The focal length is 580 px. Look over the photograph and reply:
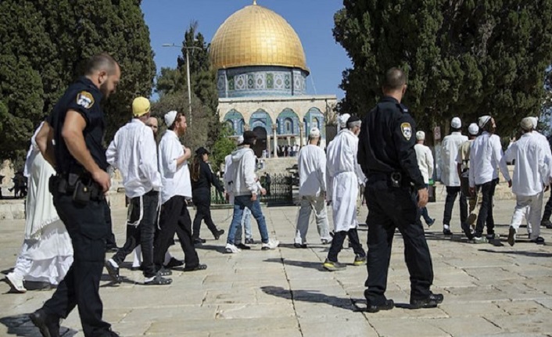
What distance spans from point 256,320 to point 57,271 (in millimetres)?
2446

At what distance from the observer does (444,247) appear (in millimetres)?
7988

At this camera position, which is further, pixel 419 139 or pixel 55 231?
pixel 419 139

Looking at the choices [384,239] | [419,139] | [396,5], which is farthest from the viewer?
[396,5]

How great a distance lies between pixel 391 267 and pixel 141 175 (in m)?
2.95

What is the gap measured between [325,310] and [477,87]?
16741mm

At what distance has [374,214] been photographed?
185 inches

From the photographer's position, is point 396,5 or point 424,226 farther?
point 396,5

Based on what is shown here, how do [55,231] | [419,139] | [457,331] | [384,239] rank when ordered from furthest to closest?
[419,139] > [55,231] > [384,239] > [457,331]

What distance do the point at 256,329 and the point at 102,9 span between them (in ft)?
58.8

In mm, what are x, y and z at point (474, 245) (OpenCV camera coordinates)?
(2770, 1082, 8062)

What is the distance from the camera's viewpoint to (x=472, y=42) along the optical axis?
20266 millimetres

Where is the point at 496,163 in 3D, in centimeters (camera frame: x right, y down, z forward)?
(316, -7, 829)

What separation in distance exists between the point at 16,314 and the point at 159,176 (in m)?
1.79

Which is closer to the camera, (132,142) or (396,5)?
(132,142)

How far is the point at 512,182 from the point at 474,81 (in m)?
12.5

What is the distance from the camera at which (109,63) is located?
3.79 metres

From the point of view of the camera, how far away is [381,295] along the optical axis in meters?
4.53

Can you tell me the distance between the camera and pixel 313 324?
167 inches

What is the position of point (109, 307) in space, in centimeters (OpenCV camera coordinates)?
(-144, 120, 498)

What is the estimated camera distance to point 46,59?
19.0 metres

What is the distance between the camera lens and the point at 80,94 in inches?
137

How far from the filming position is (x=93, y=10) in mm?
19594
